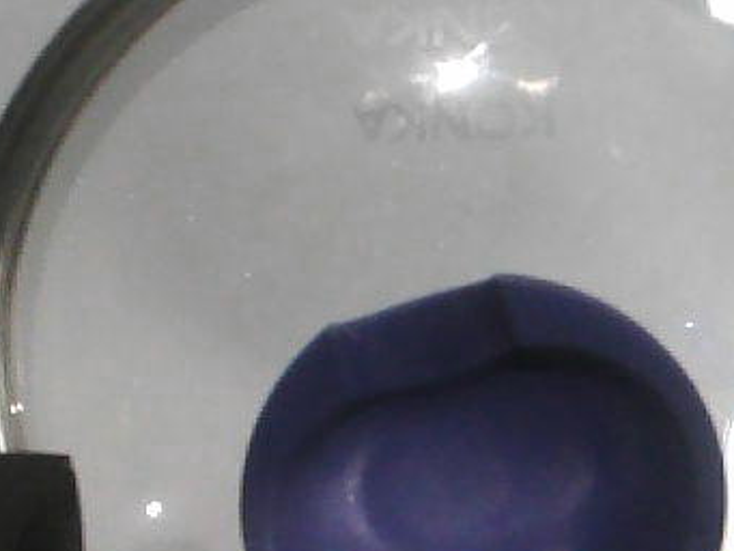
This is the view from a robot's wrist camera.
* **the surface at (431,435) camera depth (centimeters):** 13.7
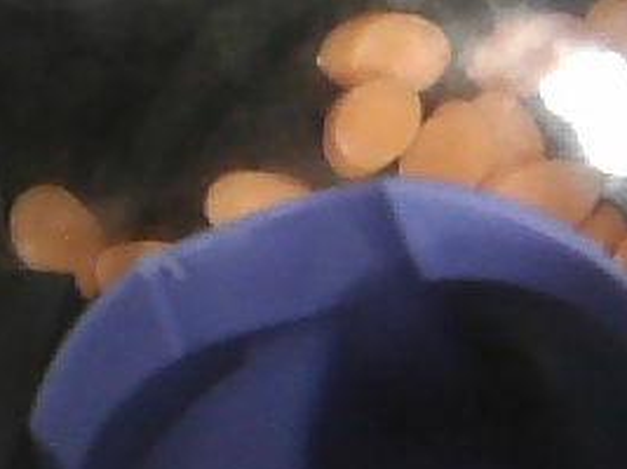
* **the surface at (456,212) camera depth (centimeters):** 8.7
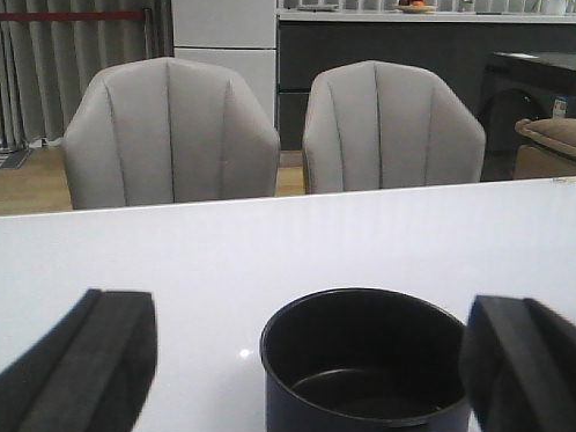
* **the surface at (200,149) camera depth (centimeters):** 135.0
